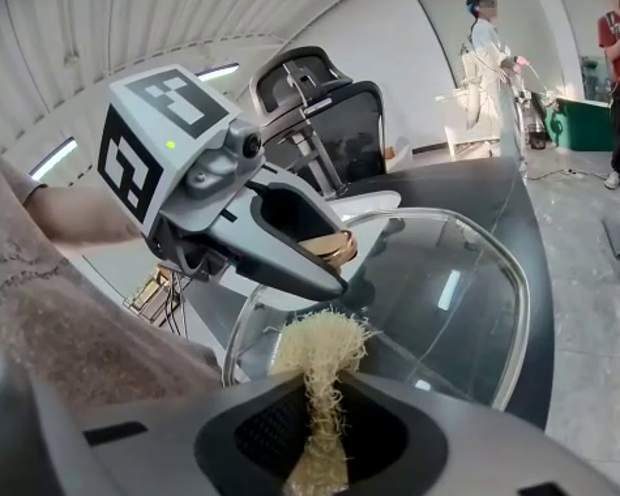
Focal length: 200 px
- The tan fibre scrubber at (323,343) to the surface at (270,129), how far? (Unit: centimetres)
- 66.8 centimetres
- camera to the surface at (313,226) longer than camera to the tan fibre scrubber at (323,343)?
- yes
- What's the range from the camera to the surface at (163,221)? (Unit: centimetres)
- 9.8 centimetres
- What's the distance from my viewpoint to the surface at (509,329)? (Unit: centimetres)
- 8.4 centimetres
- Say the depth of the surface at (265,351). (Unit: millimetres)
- 196 millimetres
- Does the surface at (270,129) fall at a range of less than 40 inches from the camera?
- yes
